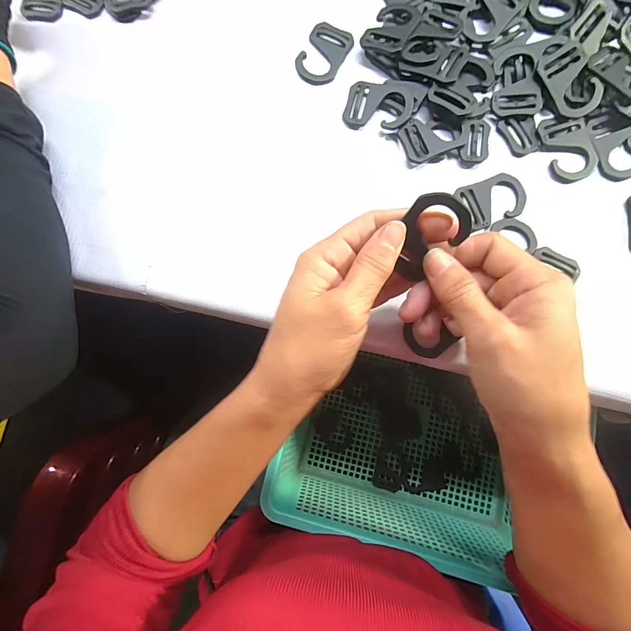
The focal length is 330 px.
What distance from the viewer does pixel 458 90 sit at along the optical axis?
243mm

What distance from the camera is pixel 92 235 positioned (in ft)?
0.846

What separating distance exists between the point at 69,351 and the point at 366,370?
319mm

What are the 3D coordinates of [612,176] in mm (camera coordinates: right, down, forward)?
(217, -102, 243)

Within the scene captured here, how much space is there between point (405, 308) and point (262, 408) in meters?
0.096

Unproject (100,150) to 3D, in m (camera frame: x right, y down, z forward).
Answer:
(-0.174, -0.133, 0.268)

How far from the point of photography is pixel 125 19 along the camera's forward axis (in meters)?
0.279

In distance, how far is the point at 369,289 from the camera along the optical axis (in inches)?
6.62

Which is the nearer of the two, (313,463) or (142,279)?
(142,279)

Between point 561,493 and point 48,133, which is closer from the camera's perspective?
point 561,493

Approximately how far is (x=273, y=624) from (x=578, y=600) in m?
0.172

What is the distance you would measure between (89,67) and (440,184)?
305 mm

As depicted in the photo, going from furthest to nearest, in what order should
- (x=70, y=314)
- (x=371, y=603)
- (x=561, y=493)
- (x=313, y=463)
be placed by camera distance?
(x=313, y=463)
(x=70, y=314)
(x=371, y=603)
(x=561, y=493)

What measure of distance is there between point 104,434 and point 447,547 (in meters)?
0.387

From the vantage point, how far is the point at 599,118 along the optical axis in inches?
9.73

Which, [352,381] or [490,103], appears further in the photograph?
[352,381]

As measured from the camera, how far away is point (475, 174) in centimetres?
24.8

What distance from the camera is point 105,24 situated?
0.921ft

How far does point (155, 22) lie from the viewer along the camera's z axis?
0.280 metres

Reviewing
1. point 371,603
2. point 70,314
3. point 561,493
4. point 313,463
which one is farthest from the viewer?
point 313,463

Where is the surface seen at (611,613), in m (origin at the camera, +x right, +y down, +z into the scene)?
(0.163, 0.164, 0.183)

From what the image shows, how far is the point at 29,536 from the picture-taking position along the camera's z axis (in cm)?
30.7

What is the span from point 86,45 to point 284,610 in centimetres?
43.6
